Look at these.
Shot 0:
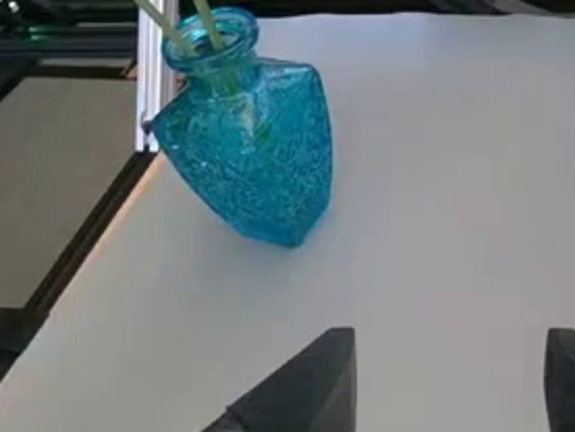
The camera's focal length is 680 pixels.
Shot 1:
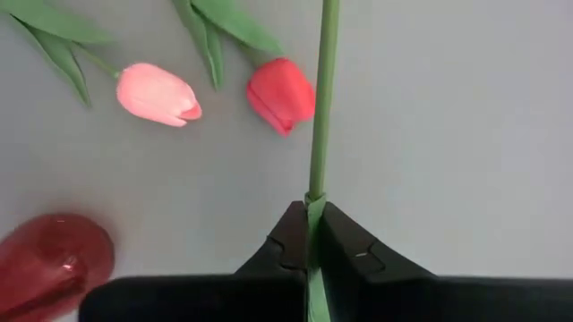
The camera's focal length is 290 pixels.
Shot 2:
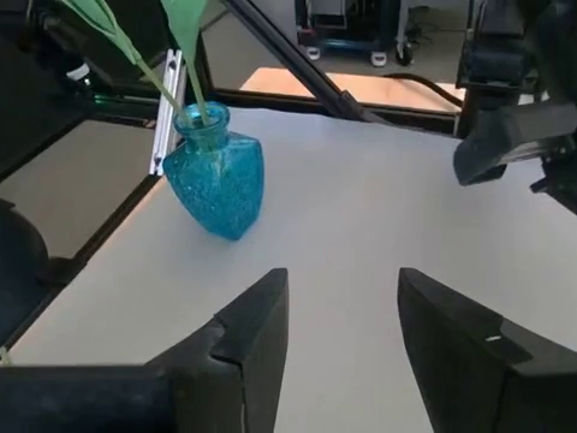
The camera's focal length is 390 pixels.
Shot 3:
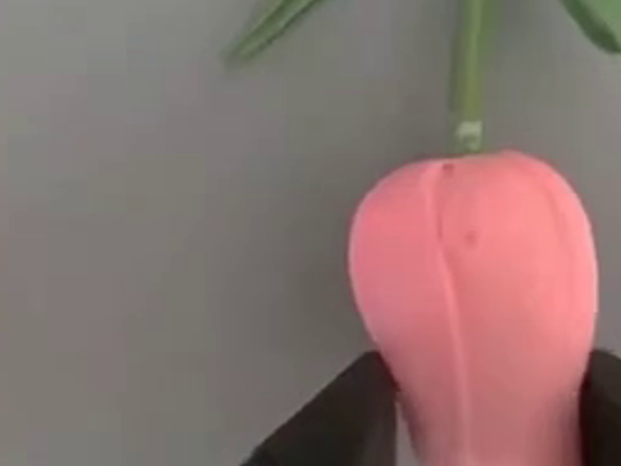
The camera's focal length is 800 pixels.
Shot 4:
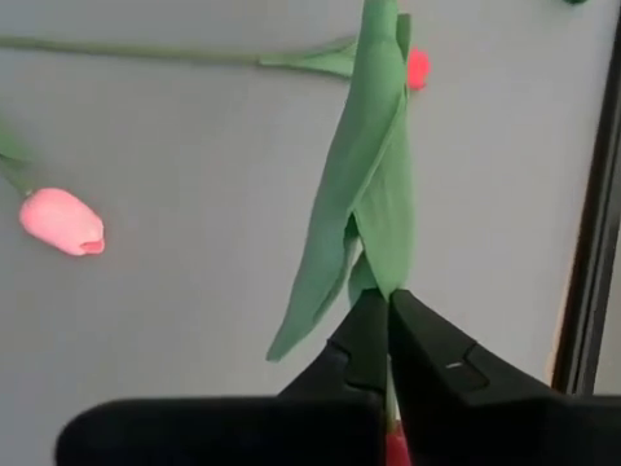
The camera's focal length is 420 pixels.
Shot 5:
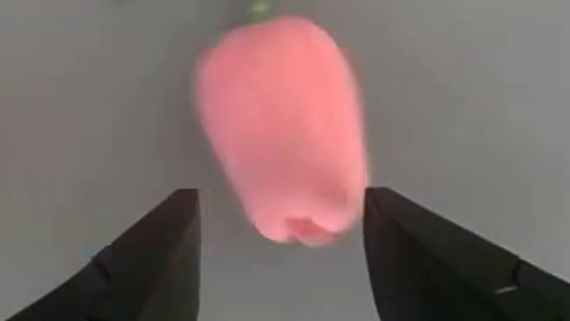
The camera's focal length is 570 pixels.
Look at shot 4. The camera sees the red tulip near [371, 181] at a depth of 10 cm.
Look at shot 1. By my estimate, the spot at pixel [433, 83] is 21 cm from the camera.
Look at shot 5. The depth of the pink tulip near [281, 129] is 11 cm.
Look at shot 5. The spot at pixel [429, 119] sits 14 cm from the camera.
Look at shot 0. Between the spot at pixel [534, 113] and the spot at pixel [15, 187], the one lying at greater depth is the spot at pixel [15, 187].
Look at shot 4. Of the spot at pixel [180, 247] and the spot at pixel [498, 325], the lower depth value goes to the spot at pixel [180, 247].
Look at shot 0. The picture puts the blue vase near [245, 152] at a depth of 33 cm.
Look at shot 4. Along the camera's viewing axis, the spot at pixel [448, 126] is 38 cm out.
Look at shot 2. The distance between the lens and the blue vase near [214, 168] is 33 cm.
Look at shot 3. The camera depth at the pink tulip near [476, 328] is 9 cm.
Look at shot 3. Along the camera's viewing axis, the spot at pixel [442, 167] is 9 cm out.
